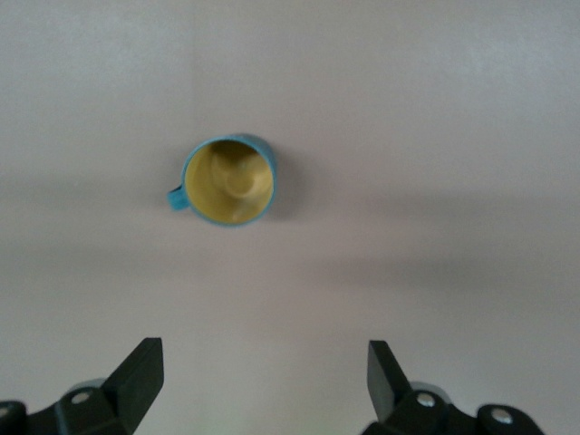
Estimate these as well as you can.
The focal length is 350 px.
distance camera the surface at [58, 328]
46.5 centimeters, roughly.
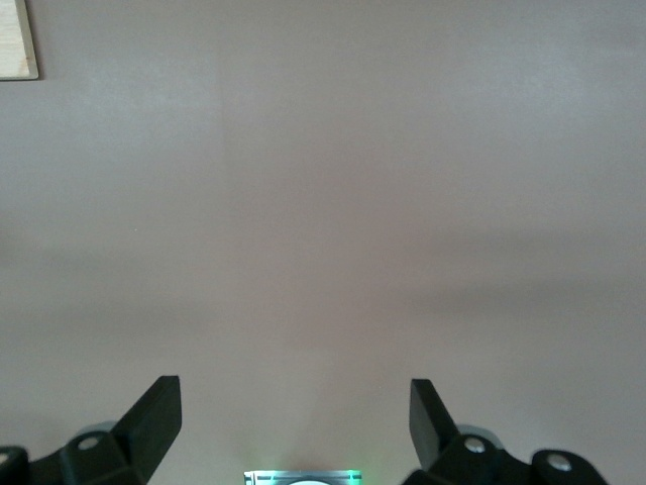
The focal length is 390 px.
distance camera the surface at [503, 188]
53.2 centimeters, roughly.
